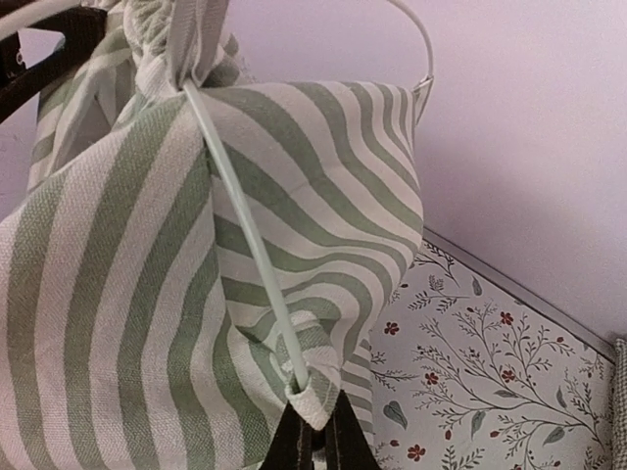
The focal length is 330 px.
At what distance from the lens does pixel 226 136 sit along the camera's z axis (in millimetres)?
70

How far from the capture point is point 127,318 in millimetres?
70

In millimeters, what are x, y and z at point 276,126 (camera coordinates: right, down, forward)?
(-10, -27, 81)

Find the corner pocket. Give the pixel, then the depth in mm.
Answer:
[315,397], 67 mm

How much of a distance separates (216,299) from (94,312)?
3.2 cm

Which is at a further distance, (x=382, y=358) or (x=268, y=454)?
(x=382, y=358)

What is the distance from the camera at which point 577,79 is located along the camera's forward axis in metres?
0.22

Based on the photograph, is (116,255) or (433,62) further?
(433,62)

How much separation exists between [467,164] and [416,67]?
130 millimetres

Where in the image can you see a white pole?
(256, 237)

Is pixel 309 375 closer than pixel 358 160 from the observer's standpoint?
Yes

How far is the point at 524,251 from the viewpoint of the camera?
36.3cm

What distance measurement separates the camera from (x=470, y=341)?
1.106 feet

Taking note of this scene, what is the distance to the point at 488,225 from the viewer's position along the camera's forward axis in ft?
1.28

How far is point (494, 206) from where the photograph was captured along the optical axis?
1.213 feet

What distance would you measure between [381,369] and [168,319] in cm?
29.7

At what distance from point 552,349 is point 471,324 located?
111mm

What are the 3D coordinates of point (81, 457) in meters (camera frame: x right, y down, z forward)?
(-0.067, 0.064, 0.064)

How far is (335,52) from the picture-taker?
0.42 metres
